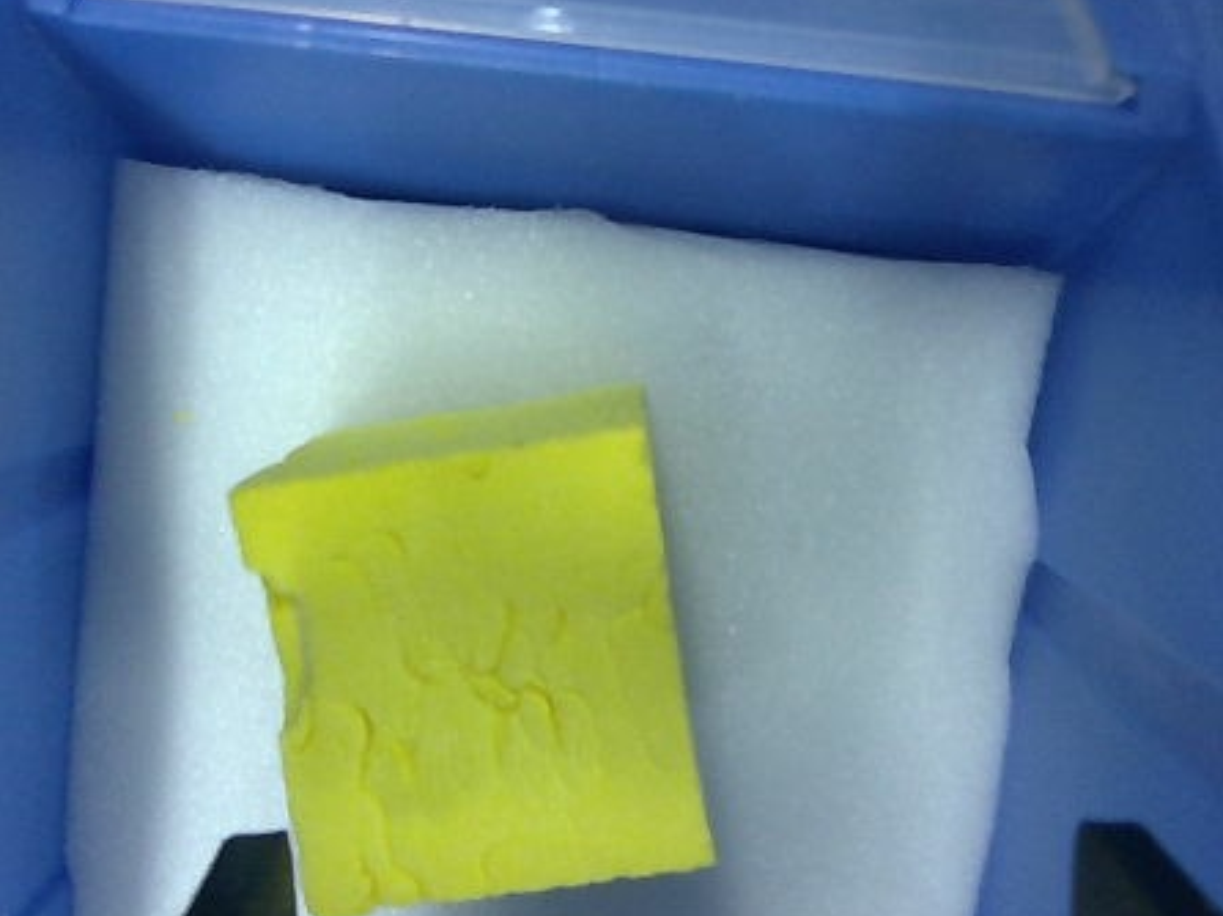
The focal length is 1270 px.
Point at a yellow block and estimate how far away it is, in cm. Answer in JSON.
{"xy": [489, 645], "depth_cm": 18.5}
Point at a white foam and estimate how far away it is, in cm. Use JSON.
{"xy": [870, 566], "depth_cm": 22.5}
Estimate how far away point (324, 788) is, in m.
0.18
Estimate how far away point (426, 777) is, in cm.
18.3
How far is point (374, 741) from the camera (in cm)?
18.3
